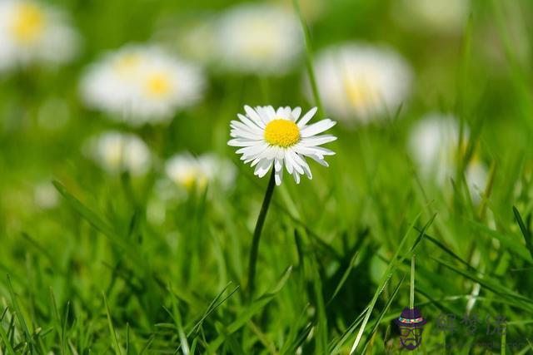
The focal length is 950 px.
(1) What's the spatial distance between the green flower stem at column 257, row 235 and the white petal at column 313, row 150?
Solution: 2.6 cm.
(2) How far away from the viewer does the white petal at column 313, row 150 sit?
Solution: 19.9 cm.
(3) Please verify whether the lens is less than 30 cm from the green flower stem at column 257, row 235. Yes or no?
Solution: Yes.
